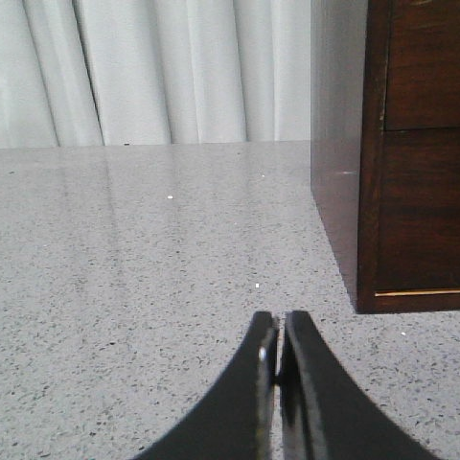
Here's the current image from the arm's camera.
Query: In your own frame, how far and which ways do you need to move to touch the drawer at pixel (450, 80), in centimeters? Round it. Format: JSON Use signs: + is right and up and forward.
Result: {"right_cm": 9, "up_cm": 5, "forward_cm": 16}
